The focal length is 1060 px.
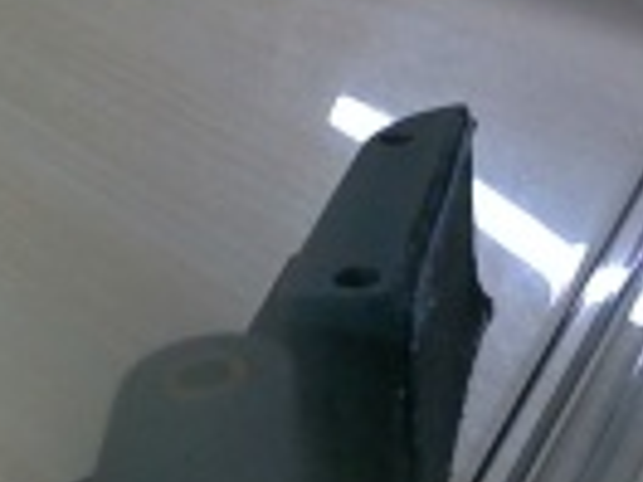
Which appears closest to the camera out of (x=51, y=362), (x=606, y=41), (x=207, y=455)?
(x=207, y=455)

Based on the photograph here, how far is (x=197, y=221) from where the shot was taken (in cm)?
16.4

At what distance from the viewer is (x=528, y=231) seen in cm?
13.8

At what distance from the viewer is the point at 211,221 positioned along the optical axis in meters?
0.16

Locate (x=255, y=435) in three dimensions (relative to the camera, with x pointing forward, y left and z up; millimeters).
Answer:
(65, 3, -11)

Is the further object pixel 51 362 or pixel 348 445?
pixel 51 362

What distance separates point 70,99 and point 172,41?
0.76 inches

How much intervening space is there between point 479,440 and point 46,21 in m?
0.11

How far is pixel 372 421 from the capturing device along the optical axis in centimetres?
7.4

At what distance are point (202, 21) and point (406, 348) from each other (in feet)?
0.39

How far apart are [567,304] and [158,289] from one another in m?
0.06

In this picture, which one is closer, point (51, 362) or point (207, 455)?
point (207, 455)

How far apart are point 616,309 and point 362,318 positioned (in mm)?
66

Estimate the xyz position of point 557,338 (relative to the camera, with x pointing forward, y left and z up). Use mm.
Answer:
(130, -29, -12)

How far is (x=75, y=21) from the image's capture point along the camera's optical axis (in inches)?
7.67

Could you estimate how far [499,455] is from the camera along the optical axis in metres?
0.13

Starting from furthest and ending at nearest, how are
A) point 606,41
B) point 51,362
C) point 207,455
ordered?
point 51,362 > point 606,41 > point 207,455

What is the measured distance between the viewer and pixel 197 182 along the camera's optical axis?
167 mm

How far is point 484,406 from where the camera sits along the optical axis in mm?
132

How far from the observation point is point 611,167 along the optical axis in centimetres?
13.6

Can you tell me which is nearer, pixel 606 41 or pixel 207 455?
pixel 207 455

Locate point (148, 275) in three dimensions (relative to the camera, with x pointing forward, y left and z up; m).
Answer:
(0.165, 0.023, -0.004)
